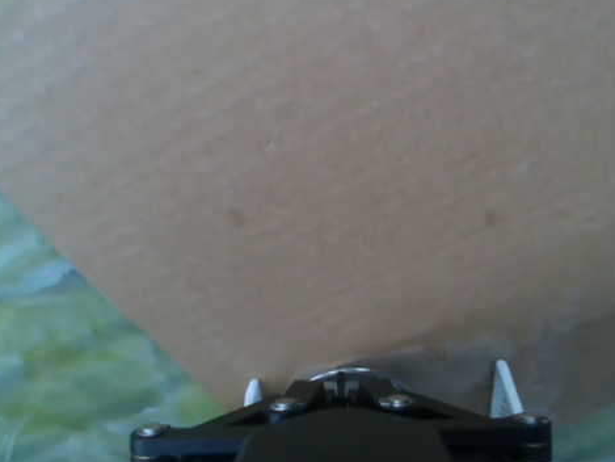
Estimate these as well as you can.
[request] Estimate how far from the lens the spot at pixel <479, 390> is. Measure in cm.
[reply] Seen from the camera, the spot at pixel <479, 390> lies at a depth of 26.9 centimetres.
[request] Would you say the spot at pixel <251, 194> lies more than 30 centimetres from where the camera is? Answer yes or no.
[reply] no
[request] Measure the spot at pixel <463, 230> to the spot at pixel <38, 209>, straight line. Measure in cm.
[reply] Measured in 3D, the distance from the spot at pixel <463, 230> to the spot at pixel <38, 209> is 15.3 centimetres.
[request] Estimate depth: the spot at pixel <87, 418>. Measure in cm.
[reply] The spot at pixel <87, 418> sits 29.0 centimetres from the camera.
